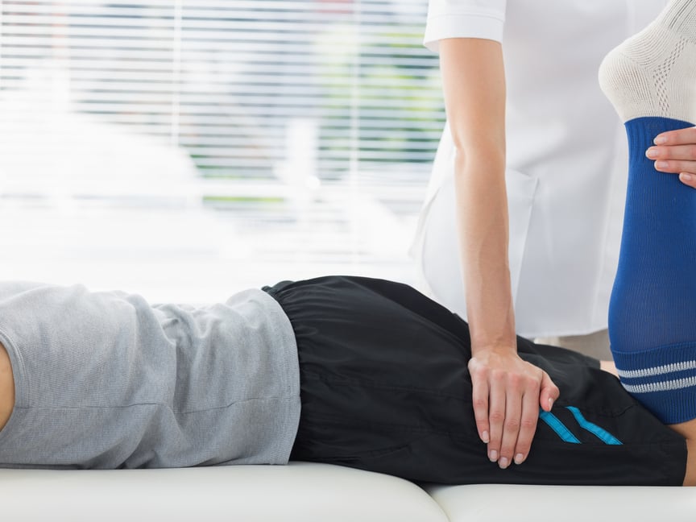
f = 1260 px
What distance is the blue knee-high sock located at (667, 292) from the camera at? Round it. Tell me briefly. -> 136 centimetres, roughly.
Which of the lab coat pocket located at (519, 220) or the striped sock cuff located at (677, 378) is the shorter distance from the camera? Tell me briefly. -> The striped sock cuff is closest.
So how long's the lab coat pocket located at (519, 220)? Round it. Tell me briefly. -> around 18 centimetres
